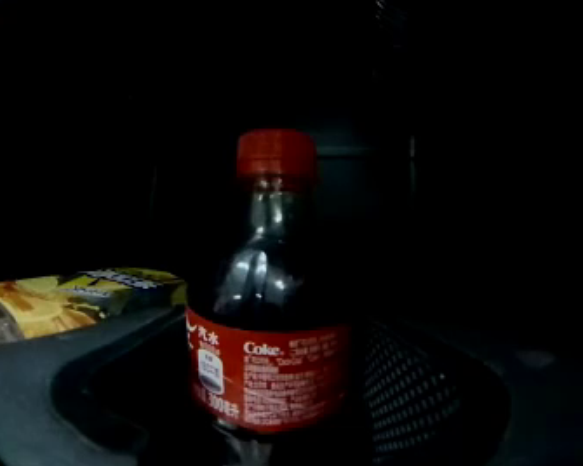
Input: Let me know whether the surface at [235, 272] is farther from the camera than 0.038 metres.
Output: Yes.
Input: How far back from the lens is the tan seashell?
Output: I can't find the tan seashell in this picture.
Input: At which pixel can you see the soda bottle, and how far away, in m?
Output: [270, 338], 0.061 metres
